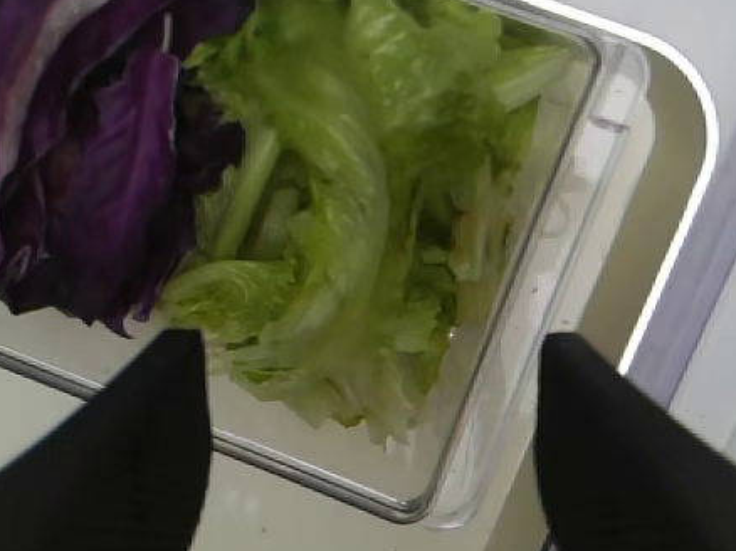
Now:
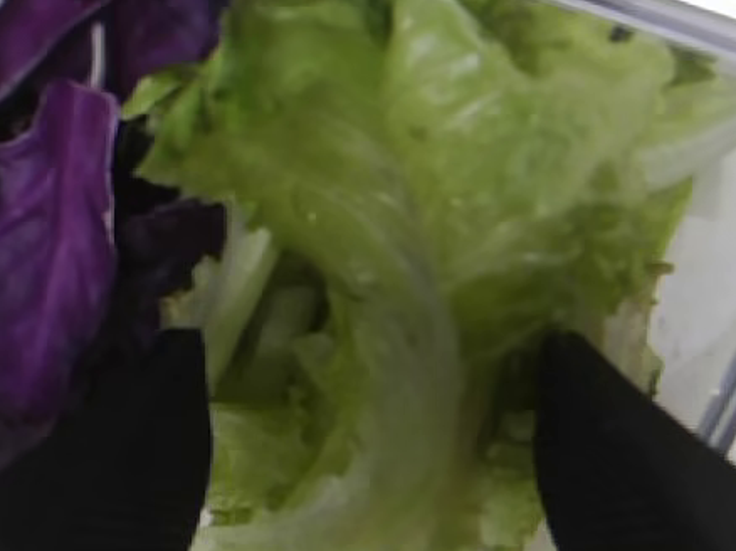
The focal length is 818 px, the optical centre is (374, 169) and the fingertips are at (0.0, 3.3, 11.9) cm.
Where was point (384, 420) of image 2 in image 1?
[345, 264]
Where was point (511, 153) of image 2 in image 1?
[412, 62]
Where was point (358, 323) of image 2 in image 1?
[328, 201]
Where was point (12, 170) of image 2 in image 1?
[108, 105]
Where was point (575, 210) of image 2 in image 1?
[446, 92]
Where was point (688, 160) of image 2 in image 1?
[522, 90]
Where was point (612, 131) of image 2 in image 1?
[467, 55]
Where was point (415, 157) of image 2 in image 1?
[362, 69]
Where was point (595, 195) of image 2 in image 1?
[458, 87]
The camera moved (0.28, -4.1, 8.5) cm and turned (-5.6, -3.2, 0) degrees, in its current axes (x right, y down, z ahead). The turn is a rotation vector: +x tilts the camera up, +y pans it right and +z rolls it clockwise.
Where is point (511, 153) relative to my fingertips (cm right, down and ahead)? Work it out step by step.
Match in image 1: (412, 62)
Lens distortion: small
With the camera's turn undone = (412, 62) rotated by (5.6, 3.2, 0) degrees = (459, -21)
Shift in y = -21 - 153 = -174 px
Pixels from centre = -21 - 169 = -190 px
Depth = (focal length * move down - pixels from centre * move ahead) / shift = (818 * (-4.1) - (-190) * 8.5) / (-174) = (-3353.8 - (-1615)) / (-174) = -1738.8 / (-174) = 10.0 cm
Right of the camera = (x - centre x) * depth / focal length = (511 - 374) * 10.0 / 818 = 1.7 cm
Down from the camera = (y - centre y) * depth / focal length = (153 - 169) * 10.0 / 818 = -0.2 cm
Offset = (right, down, depth) - fingertips = (1.7, -0.2, 10.0) - (0.0, 3.3, 11.9) = (1.7, -3.5, -1.9) cm
Between the fingers? no
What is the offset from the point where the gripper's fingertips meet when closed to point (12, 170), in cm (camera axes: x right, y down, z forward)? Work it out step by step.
Match in image 1: (108, 105)
Lens distortion: small
With the camera's turn undone = (108, 105) rotated by (5.6, 3.2, 0) degrees = (155, 25)
Shift in y = 25 - 170 = -145 px
Pixels from centre = 25 - 169 = -144 px
Depth = (focal length * move down - pixels from centre * move ahead) / shift = (818 * (-4.1) - (-144) * 8.5) / (-145) = (-3353.8 - (-1224)) / (-145) = -2129.8 / (-145) = 14.7 cm
Right of the camera = (x - centre x) * depth / focal length = (12 - 374) * 14.7 / 818 = -6.5 cm
Down from the camera = (y - centre y) * depth / focal length = (170 - 169) * 14.7 / 818 = 0.0 cm
Offset = (right, down, depth) - fingertips = (-6.5, 0.0, 14.7) - (0.0, 3.3, 11.9) = (-6.5, -3.3, 2.8) cm
Between the fingers? no
